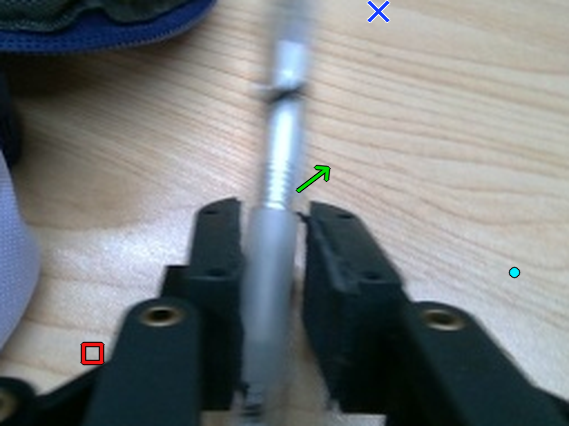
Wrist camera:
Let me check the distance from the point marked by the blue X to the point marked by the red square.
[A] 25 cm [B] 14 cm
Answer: B
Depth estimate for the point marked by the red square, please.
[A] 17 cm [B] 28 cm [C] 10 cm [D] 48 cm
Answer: C
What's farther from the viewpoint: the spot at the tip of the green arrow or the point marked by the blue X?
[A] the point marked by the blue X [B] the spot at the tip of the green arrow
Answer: A
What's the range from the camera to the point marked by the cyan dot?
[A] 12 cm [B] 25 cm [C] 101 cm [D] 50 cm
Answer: A
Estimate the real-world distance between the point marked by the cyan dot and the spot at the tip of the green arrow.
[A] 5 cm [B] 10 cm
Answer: A
